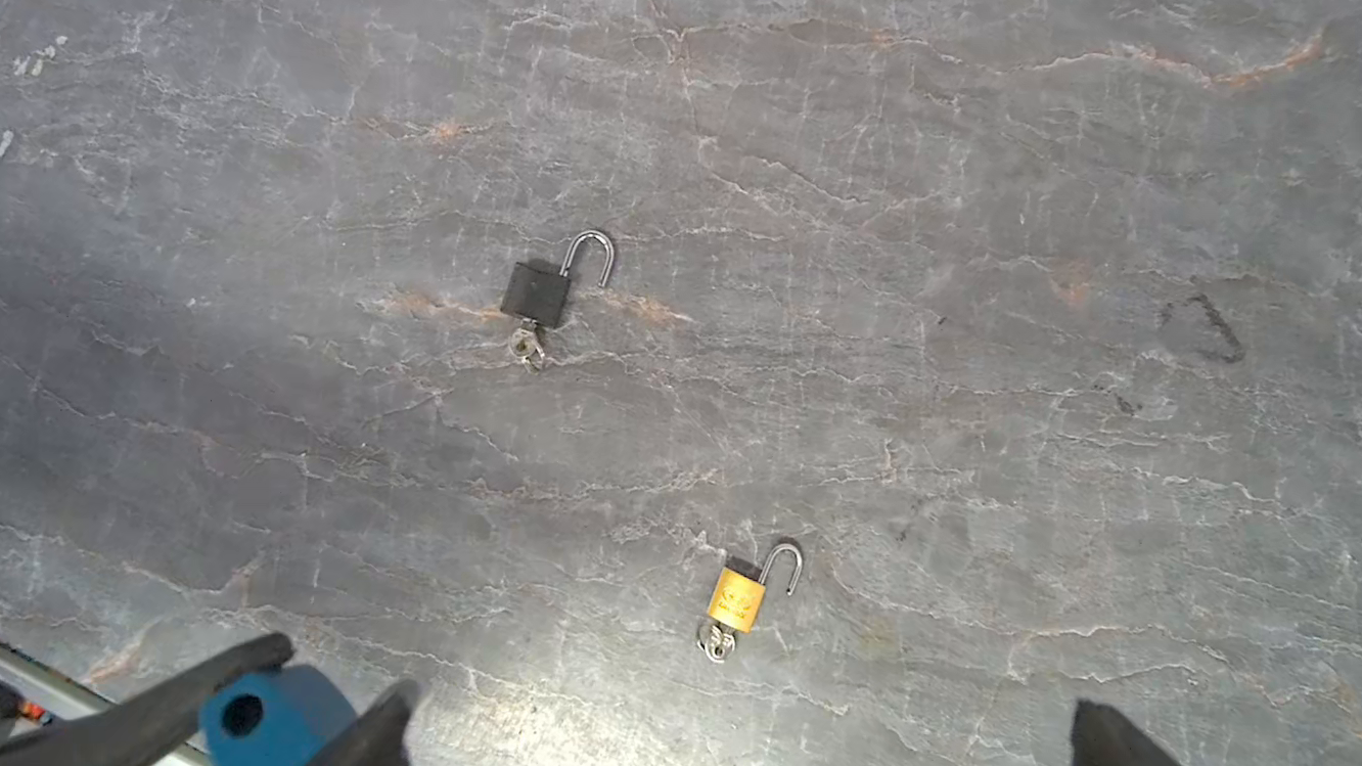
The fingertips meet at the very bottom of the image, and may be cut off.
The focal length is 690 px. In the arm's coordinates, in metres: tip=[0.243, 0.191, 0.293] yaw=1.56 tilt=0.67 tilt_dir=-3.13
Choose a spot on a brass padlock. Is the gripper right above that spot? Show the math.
Brass padlock: pixel (743, 582)
Spot straight below the gripper: (742, 570)
Gap right in the picture: about 0.001 m
Gap up in the picture: about -0.006 m
Picture right, in the arm's axes = (cos(yaw), sin(yaw)) = (cos(1.56), sin(1.56)) = (0.011, 1.000)
Picture up, in the arm's axes = (-sin(yaw), cos(yaw)) = (-1.000, 0.011)
Move = gap right * picture right + gap up * picture up = 0.001 * (0.011, 1.000) + (-0.006) * (-1.000, 0.011) = (0.006, 0.001) m
Goal = tip + move = (0.243, 0.191) + (0.006, 0.001) = (0.249, 0.192) m
Length of the move = sqrt(0.006^2 + 0.001^2) = 0.006 m
Lined up (within 0.02 m)? 0.006 < 0.02, so yes
